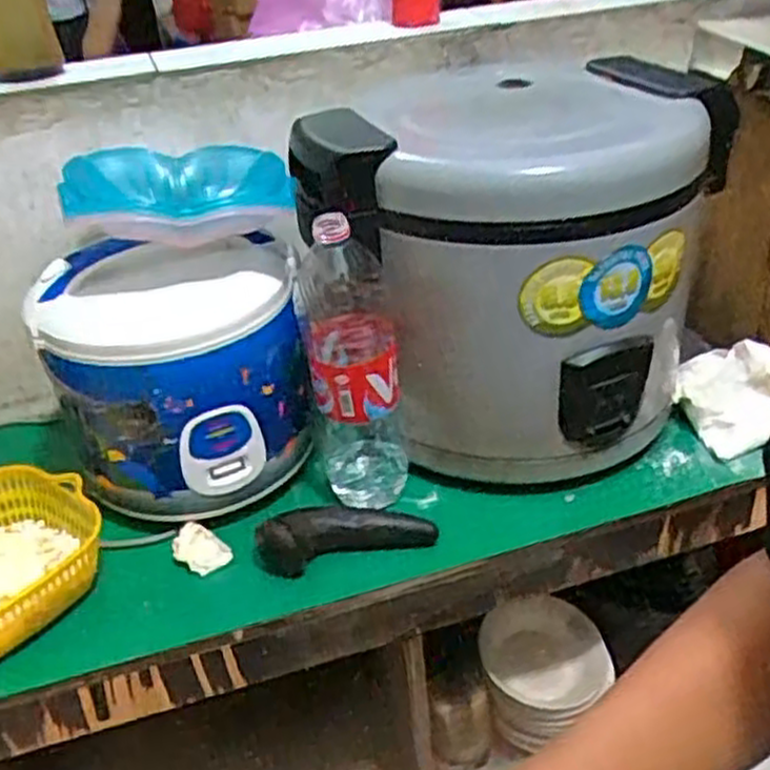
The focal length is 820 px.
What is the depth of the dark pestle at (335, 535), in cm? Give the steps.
Opposite edges: (260, 564), (435, 524)
True span ≈ 17.9 cm
Apparent span = √((435 - 260)² + (564 - 524)²) = 180 px
Distance = focal length · true span / apparent span = 820 · 17.9 / 180 = 81.5 cm
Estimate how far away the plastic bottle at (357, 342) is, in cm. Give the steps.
Opposite edges: (326, 213), (378, 509)
True span ≈ 29.2 cm
Apparent span = √((378 - 326)² + (509 - 213)²) = 301 px
Distance = focal length · true span / apparent span = 820 · 29.2 / 301 = 79.5 cm
